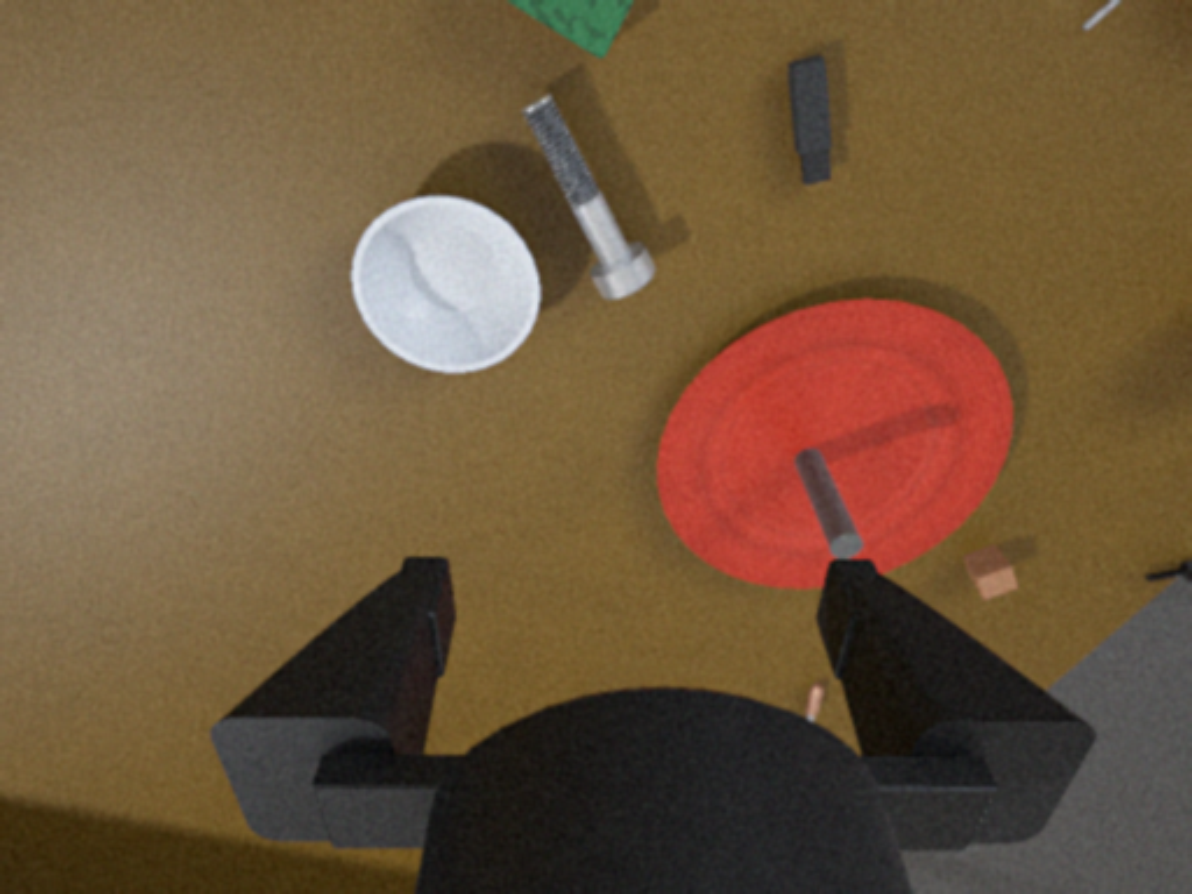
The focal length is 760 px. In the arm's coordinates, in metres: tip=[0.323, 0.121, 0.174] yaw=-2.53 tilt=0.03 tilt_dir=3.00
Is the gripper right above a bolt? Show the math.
Bolt: pixel (590, 208)
Where the gripper would land: (602, 224)
Gap right in the picture ≈ -0.006 m
Gap up in the picture ≈ 0.008 m
Picture right, in the arm's axes = (cos(yaw), sin(yaw)) = (cos(-2.53), sin(-2.53)) = (-0.819, -0.574)
Picture up, in the arm's axes = (-sin(yaw), cos(yaw)) = (0.574, -0.819)
Move = gap right · picture right + gap up · picture up = -0.006 · (-0.819, -0.574) + 0.008 · (0.574, -0.819) = (0.010, -0.003) m
Target = tip + move = (0.323, 0.121) + (0.010, -0.003) = (0.333, 0.118) m
Length of the move = √(0.010² + (-0.003)²) = 0.010 m
Lined up (within 0.02 m)? 0.010 < 0.02, so yes
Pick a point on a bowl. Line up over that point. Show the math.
Bowl: pixel (445, 285)
Where the gripper would land: (602, 224)
Gap right in the picture ≈ -0.080 m
Gap up in the picture ≈ -0.038 m
Picture right, in the arm's axes = (cos(yaw), sin(yaw)) = (cos(-2.53), sin(-2.53)) = (-0.819, -0.574)
Picture up, in the arm's axes = (-sin(yaw), cos(yaw)) = (0.574, -0.819)
Move = gap right · picture right + gap up · picture up = -0.080 · (-0.819, -0.574) + (-0.038) · (0.574, -0.819) = (0.044, 0.077) m
Target = tip + move = (0.323, 0.121) + (0.044, 0.077) = (0.367, 0.198) m
Length of the move = √(0.044² + 0.077²) = 0.089 m
Lined up to begin with (within 0.02 m)? 0.089 ≥ 0.02, so no
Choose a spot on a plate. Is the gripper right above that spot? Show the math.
Plate: pixel (869, 420)
Where the gripper would land: (602, 224)
Gap right in the picture ≈ 0.161 m
Gap up in the picture ≈ -0.122 m
Picture right, in the arm's axes = (cos(yaw), sin(yaw)) = (cos(-2.53), sin(-2.53)) = (-0.819, -0.574)
Picture up, in the arm's axes = (-sin(yaw), cos(yaw)) = (0.574, -0.819)
Move = gap right · picture right + gap up · picture up = 0.161 · (-0.819, -0.574) + (-0.122) · (0.574, -0.819) = (-0.202, 0.008) m
Target = tip + move = (0.323, 0.121) + (-0.202, 0.008) = (0.121, 0.129) m
Length of the move = √((-0.202)² + 0.008²) = 0.202 m
Lined up (within 0.02 m)? 0.202 ≥ 0.02, so no
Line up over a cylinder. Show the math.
Cylinder: pixel (827, 504)
Where the gripper would land: (602, 224)
Gap right in the picture ≈ 0.125 m
Gap up in the picture ≈ -0.142 m
Picture right, in the arm's axes = (cos(yaw), sin(yaw)) = (cos(-2.53), sin(-2.53)) = (-0.819, -0.574)
Picture up, in the arm's axes = (-sin(yaw), cos(yaw)) = (0.574, -0.819)
Move = gap right · picture right + gap up · picture up = 0.125 · (-0.819, -0.574) + (-0.142) · (0.574, -0.819) = (-0.184, 0.045) m
Target = tip + move = (0.323, 0.121) + (-0.184, 0.045) = (0.139, 0.166) m
Length of the move = √((-0.184)² + 0.045²) = 0.189 m
Lined up to begin with (within 0.02 m)? 0.189 ≥ 0.02, so no
